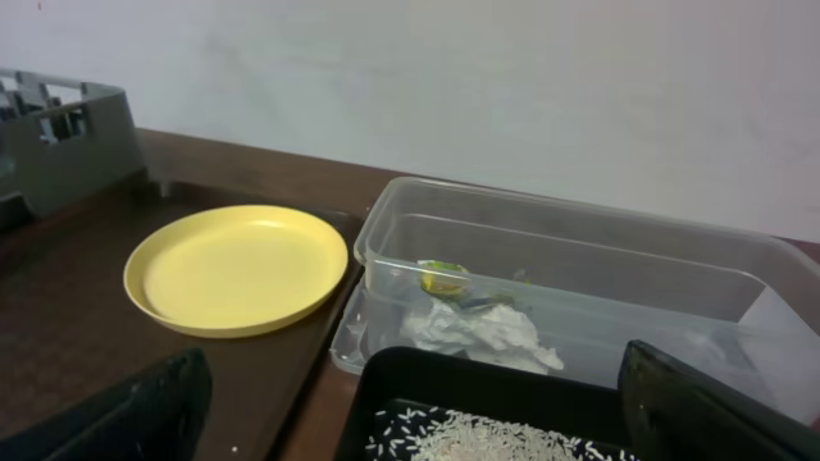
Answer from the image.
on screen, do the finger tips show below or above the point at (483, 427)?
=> In the photo, the finger tips are above the point at (483, 427).
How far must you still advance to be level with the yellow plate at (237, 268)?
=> It's 26.0 centimeters.
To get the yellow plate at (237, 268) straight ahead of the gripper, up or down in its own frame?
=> Go down.
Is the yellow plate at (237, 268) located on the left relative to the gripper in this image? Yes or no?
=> Yes
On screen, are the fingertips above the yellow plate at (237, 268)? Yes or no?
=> No.
